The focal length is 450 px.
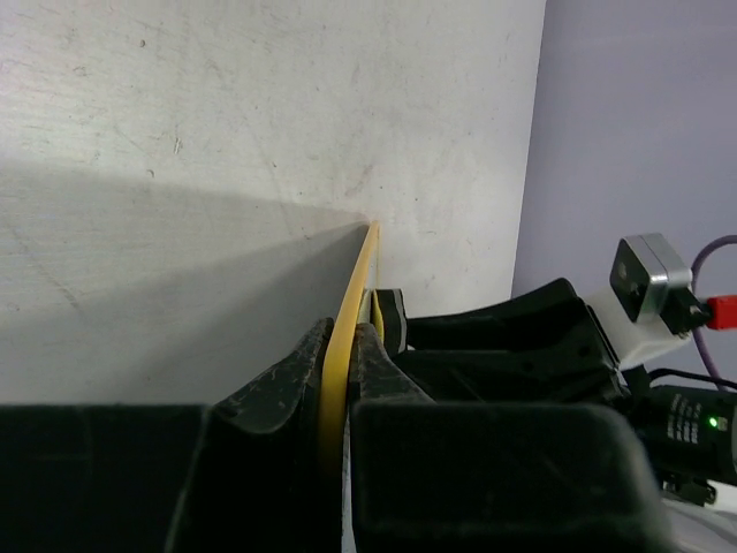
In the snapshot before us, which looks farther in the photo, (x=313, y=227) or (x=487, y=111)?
(x=487, y=111)

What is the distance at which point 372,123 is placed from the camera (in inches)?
13.99

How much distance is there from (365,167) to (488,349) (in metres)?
0.167

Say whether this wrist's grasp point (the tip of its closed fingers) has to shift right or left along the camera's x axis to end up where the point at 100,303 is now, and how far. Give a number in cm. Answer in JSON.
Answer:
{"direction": "left", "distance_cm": 11.1}

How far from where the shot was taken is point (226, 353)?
0.268 m

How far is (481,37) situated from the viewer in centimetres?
50.8

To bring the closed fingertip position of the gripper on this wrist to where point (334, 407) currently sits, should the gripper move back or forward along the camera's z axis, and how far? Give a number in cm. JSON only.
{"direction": "back", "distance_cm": 5.6}

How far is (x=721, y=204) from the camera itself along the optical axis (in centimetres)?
64.8

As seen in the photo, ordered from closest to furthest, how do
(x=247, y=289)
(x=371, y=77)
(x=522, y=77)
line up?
(x=247, y=289)
(x=371, y=77)
(x=522, y=77)

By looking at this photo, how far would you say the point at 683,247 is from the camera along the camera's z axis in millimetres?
677

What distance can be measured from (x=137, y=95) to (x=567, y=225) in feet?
2.346

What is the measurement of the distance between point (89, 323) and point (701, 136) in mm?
799

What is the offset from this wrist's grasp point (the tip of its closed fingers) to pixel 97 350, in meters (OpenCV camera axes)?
(-0.114, 0.015, 0.054)

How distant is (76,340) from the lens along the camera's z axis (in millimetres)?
195

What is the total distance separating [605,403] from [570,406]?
263mm

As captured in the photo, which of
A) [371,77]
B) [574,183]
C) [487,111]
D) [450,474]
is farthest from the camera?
[574,183]

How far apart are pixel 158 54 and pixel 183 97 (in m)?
0.021

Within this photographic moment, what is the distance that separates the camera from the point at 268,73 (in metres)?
0.260

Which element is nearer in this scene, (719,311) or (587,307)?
(719,311)

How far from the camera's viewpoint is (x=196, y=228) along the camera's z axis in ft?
0.776

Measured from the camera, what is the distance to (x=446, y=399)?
11.30 inches

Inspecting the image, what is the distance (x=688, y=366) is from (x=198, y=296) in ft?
2.457

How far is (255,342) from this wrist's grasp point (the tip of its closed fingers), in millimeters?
152

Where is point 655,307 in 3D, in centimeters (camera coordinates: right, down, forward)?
(16.9, 1.5, 25.6)

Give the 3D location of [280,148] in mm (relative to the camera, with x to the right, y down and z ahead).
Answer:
(-49, -82, 277)

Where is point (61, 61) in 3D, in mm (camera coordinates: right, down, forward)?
(-116, -85, 174)

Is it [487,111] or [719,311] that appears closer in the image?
[719,311]
